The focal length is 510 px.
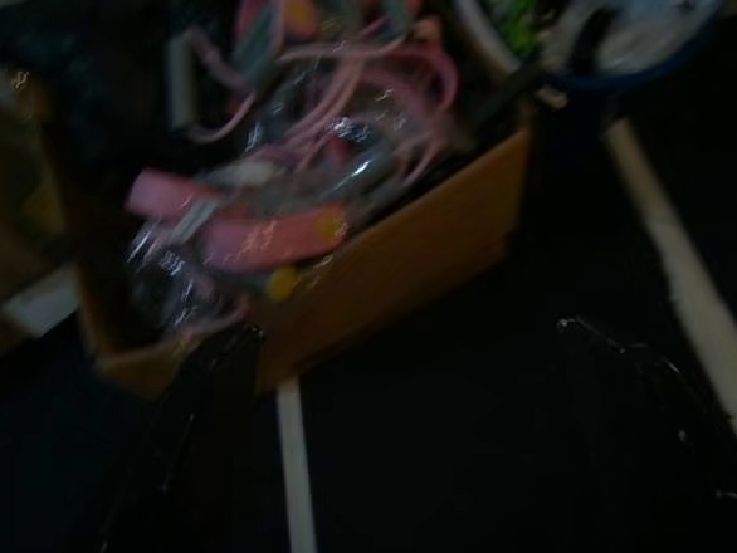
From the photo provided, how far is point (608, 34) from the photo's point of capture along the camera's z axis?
600 mm

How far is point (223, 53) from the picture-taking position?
0.554 meters

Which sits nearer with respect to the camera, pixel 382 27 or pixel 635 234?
pixel 382 27

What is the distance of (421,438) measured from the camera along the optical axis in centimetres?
73.6

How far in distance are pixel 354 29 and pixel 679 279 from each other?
0.575 m

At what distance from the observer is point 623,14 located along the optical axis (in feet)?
2.018

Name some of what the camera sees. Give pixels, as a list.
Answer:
- cardboard box (399, 267)

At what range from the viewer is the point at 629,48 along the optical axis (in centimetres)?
58.9

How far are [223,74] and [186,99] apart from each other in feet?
0.180

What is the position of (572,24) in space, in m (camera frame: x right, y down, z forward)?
(0.247, -0.305, 0.610)

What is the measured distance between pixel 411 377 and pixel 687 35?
557mm

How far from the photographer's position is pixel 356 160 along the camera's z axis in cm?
51.6

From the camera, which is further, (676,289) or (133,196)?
(676,289)

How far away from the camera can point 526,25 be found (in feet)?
1.918

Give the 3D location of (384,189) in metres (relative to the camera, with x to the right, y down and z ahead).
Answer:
(0.016, -0.087, 0.509)

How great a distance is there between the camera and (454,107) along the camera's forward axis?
0.560 metres

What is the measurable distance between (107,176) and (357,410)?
0.462 metres
